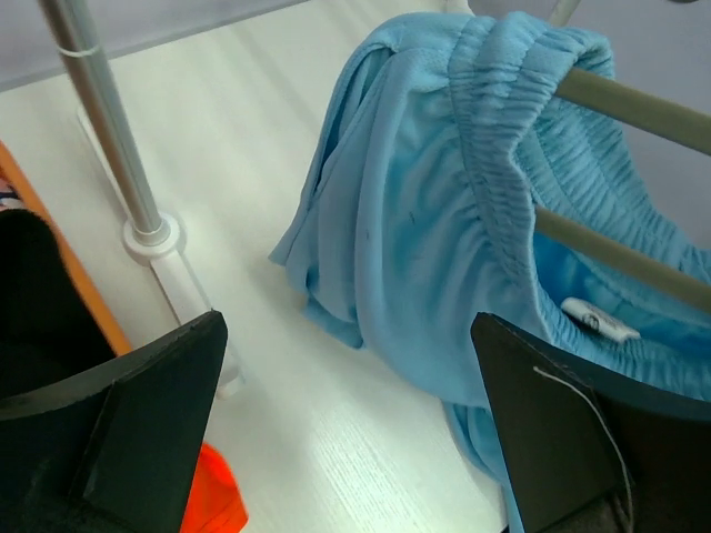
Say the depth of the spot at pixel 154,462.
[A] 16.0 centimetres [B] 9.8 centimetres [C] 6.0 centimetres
B
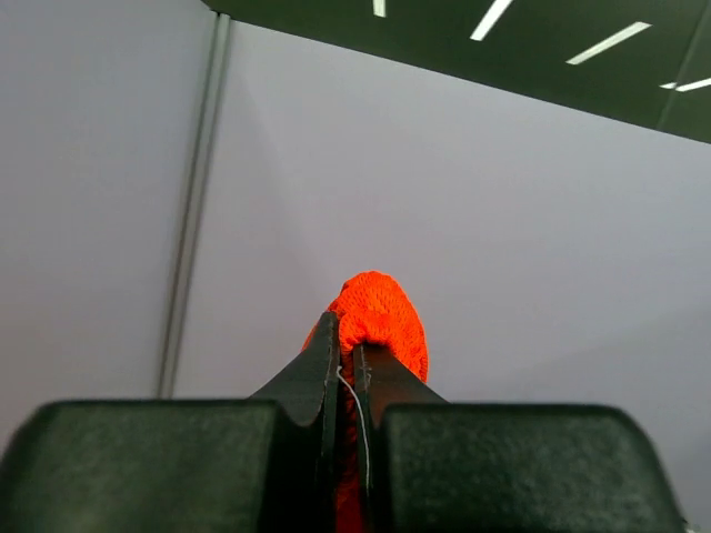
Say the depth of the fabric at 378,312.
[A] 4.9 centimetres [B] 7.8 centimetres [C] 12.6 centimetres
C
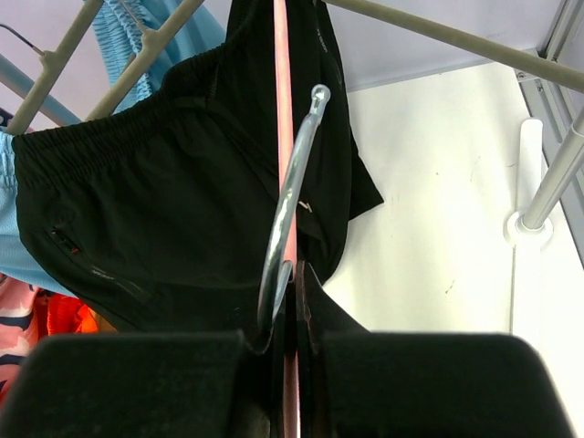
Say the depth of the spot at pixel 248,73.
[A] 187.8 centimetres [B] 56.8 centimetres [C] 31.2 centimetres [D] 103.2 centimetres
C
